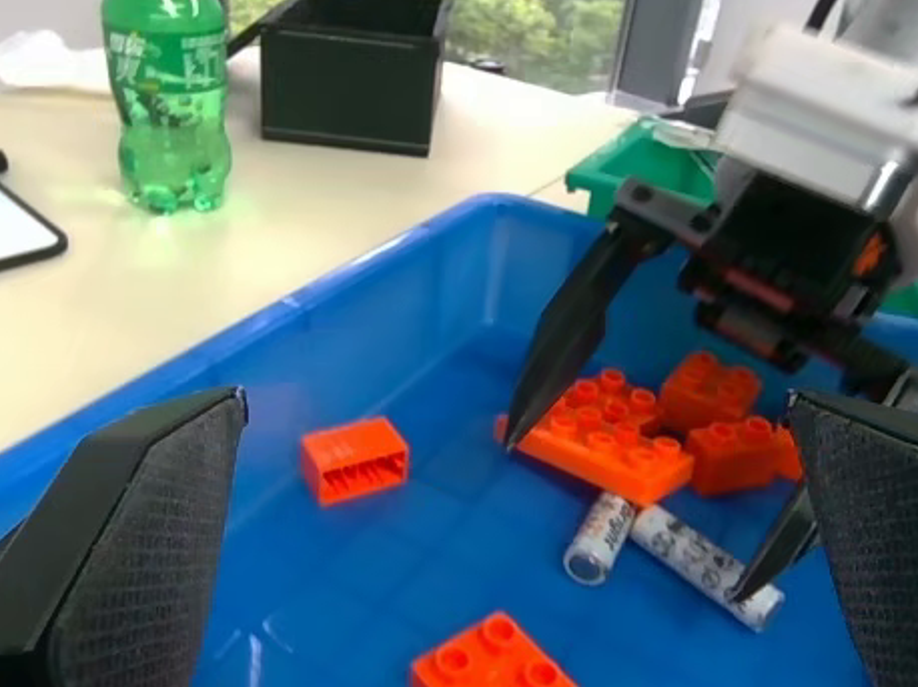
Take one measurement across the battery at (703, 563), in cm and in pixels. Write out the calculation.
Physical size ≈ 4.5 cm
Edge pixels: (637, 514), (772, 615)
Apparent size = sqrt((772 - 637)^2 + (615 - 514)^2) = 169 px
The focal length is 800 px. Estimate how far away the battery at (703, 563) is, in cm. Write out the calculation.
Depth = focal length * physical size / apparent size = 800 * 4.5 / 169 = 21.3 cm
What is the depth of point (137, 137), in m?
0.427
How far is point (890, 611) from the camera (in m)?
0.078
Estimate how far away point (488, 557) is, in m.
0.235
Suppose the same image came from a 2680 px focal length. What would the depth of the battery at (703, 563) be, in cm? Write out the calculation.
Depth = focal length * physical size / apparent size = 2680 * 4.5 / 169 = 71.4 cm
